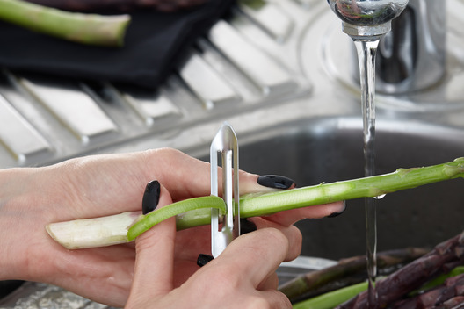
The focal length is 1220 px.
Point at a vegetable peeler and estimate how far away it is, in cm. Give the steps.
Location: (230, 187)
Endpoints: (218, 255), (225, 122)
Size in the image = sqrt((225 - 218)^2 + (255 - 122)^2) = 133 px
Actual size: about 6.1 cm
Depth = focal length * actual size / size in the image = 1220 * 6.1 / 133 = 56.0 cm
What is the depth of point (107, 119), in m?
0.73
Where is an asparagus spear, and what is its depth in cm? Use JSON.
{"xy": [337, 190], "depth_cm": 55.9}
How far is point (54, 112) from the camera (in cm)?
73.6
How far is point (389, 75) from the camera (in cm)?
74.0
